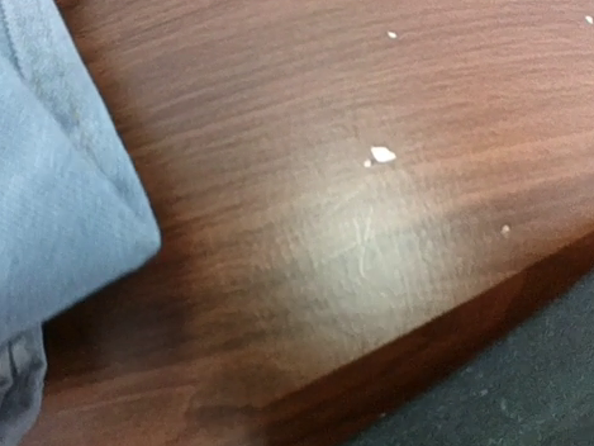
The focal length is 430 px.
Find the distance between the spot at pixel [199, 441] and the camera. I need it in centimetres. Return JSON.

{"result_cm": 13.1}

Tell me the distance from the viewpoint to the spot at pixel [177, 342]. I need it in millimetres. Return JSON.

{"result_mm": 133}

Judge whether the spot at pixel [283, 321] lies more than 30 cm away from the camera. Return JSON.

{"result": false}

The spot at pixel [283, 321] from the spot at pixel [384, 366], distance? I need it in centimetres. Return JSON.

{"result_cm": 3.9}

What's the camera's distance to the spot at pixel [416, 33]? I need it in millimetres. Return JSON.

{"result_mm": 149}

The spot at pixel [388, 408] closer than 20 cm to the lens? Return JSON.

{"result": true}

